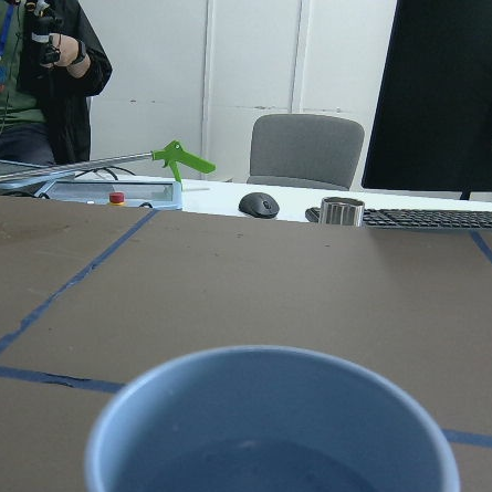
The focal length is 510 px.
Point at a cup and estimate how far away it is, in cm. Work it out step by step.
Position in the image: (233, 437)
Edge pixels: (90, 438), (445, 438)
Size in pixels = 445 - 90 = 355 px
Actual size ≈ 11.0 cm
Distance = focal length × actual size / size in pixels = 510 × 11.0 / 355 = 15.8 cm
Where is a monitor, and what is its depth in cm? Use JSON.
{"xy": [471, 87], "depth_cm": 65.8}
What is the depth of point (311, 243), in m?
0.58
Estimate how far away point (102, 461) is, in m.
0.14
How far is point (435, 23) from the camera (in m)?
0.62
